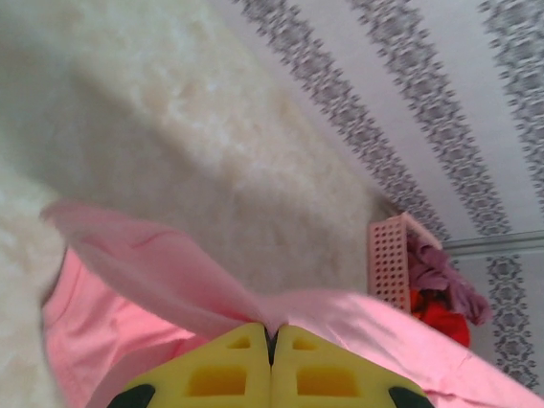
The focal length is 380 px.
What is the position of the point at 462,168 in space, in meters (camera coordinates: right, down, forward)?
(0.367, -0.069, 0.727)

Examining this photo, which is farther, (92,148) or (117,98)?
(117,98)

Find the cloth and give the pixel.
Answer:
[160, 272]

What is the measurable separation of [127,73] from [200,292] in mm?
362

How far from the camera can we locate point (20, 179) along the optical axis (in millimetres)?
303

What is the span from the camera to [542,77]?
1.763 feet

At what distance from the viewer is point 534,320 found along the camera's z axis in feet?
2.599

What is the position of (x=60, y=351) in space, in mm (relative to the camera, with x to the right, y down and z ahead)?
(-170, 119, 298)

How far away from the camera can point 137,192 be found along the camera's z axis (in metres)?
0.386

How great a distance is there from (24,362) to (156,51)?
345 millimetres

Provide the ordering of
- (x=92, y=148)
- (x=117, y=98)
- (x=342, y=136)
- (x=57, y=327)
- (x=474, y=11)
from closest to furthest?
(x=57, y=327)
(x=92, y=148)
(x=117, y=98)
(x=474, y=11)
(x=342, y=136)

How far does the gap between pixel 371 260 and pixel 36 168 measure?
63.0cm

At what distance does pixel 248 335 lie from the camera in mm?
84

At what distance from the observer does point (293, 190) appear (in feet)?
2.015

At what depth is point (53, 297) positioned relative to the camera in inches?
11.93

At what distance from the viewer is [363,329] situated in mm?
219

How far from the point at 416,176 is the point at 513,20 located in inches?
13.57

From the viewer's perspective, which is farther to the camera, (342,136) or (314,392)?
(342,136)
